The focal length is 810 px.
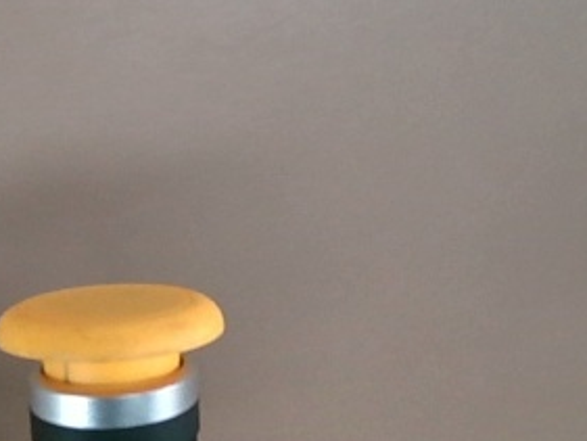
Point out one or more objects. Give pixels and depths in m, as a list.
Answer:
- button (111, 345): 0.125 m

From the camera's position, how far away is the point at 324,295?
0.40 metres

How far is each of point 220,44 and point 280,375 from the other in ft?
0.53

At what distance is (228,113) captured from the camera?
1.236ft

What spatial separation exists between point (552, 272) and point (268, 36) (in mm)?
183

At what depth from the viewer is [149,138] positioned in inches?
14.65

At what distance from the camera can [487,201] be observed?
40.7cm

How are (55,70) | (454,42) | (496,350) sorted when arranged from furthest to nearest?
1. (496,350)
2. (454,42)
3. (55,70)

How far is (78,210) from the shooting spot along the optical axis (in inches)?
14.63

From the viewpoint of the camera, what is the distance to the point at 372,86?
15.22 inches

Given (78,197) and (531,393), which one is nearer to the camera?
(78,197)

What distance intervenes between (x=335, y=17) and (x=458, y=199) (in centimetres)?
10.5

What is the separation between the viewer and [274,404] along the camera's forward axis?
40.6 centimetres

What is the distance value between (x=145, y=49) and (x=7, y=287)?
130 millimetres

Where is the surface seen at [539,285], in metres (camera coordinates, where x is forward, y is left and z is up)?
(0.420, -0.120, -0.033)

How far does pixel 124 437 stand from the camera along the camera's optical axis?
12.5 centimetres

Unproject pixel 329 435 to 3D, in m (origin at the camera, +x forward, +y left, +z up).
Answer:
(0.415, -0.017, -0.110)

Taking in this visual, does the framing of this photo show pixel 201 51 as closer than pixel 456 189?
Yes
